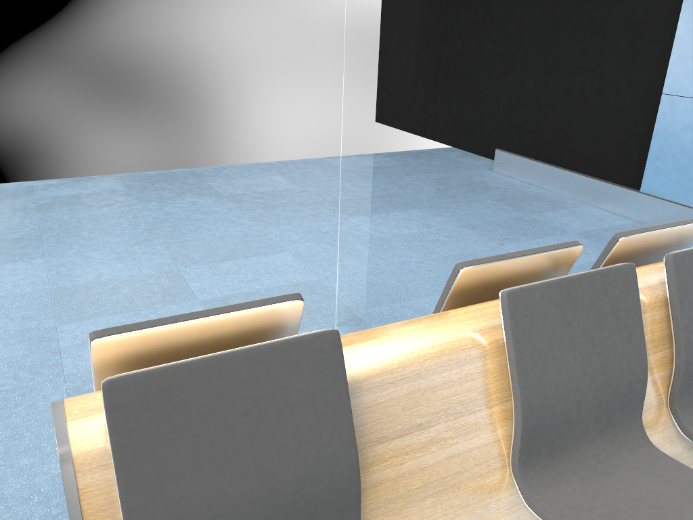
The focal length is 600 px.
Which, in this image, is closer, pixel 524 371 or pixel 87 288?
pixel 524 371

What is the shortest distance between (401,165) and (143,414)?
5.76 metres

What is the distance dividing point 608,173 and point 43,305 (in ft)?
16.1

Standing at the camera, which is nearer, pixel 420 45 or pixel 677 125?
pixel 677 125

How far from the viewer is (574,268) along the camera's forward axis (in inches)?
159

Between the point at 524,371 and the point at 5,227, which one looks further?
the point at 5,227

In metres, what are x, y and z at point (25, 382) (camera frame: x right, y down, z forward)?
(-1.40, 0.53, 2.61)

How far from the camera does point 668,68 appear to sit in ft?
15.2

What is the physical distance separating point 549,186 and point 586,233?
4.08 ft

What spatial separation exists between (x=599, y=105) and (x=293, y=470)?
540cm

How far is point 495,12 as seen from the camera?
6.67 m

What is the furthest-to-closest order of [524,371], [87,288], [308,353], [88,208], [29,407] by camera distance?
[88,208] → [87,288] → [29,407] → [524,371] → [308,353]

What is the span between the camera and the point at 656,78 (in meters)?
5.11

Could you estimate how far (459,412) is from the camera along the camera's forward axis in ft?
5.04

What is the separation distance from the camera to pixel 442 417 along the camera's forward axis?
151 cm

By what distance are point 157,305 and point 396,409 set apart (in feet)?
7.26

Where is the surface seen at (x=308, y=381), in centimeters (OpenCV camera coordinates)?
(-8, 26, 128)

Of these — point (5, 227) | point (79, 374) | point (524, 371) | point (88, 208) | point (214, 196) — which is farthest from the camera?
point (214, 196)

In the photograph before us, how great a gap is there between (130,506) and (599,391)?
124 cm

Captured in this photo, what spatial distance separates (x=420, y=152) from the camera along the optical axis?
24.0ft

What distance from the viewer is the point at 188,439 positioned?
1.16 metres

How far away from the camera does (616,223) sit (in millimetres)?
4977

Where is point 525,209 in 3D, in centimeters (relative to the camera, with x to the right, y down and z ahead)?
(157, -44, 526)
